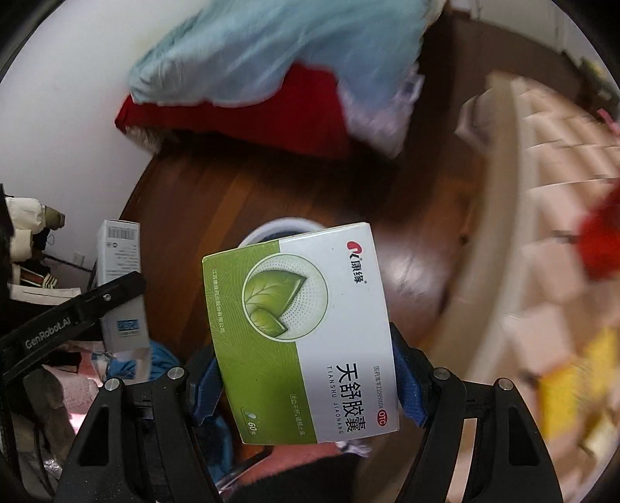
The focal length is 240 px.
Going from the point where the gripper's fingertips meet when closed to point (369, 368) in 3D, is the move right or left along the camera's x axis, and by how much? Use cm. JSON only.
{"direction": "right", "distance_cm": 2.3}

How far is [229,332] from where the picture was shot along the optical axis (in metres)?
0.090

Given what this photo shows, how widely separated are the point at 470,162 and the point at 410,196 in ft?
0.830

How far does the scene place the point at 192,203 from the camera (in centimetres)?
97.6

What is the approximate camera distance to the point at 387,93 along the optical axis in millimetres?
300

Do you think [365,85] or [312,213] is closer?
[365,85]

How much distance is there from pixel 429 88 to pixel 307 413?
1.124 m

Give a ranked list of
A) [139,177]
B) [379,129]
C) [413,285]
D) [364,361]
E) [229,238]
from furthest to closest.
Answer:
[139,177] → [229,238] → [413,285] → [379,129] → [364,361]

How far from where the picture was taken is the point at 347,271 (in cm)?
8.9

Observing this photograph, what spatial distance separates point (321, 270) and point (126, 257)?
0.500 feet

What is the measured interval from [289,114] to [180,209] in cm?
74.2

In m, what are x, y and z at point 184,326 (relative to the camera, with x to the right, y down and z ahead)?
(-0.464, 0.238, 0.792)

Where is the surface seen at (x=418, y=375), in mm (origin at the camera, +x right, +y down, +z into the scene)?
(40, 41, 74)

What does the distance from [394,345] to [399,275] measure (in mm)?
526

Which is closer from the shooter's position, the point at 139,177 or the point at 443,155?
the point at 443,155

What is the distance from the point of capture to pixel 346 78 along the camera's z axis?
12.28 inches

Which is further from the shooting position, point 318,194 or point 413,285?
point 318,194

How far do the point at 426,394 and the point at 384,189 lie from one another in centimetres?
67.2

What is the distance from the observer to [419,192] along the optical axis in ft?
2.015

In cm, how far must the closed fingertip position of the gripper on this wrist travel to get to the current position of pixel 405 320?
48.8

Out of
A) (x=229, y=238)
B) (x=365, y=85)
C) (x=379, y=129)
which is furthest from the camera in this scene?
(x=229, y=238)

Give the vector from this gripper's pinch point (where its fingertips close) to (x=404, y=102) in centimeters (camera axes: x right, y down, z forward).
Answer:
(18.4, -34.5, 22.7)

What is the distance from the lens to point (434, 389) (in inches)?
2.63

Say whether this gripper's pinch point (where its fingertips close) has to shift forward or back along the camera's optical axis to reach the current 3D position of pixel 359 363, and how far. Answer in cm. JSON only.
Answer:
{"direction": "back", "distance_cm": 4.4}

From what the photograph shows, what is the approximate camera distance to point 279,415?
0.084m

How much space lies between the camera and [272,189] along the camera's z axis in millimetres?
810

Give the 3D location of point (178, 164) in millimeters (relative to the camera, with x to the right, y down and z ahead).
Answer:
(-754, -570, 1154)
